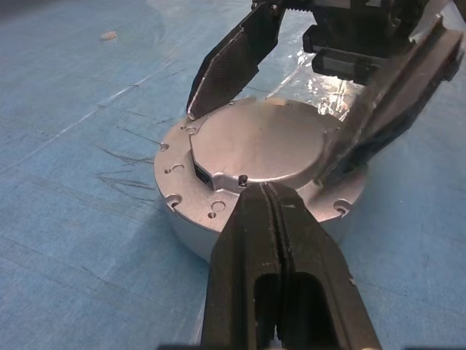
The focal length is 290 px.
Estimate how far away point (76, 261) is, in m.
0.132
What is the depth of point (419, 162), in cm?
17.8
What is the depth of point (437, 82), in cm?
9.9
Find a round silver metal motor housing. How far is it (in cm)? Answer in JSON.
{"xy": [253, 141], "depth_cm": 12.3}
